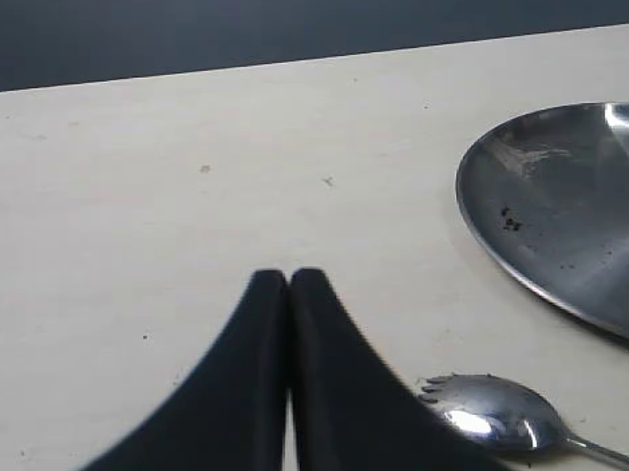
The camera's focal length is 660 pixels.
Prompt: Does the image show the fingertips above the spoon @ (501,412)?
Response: Yes.

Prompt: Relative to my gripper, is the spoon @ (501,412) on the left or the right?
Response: Right.

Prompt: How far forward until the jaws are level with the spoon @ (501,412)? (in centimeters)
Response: Approximately 13.9 cm.

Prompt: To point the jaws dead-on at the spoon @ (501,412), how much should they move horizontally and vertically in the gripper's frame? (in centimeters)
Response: Right: 9.9 cm and down: 14.8 cm.

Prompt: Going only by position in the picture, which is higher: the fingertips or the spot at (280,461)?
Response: The fingertips.

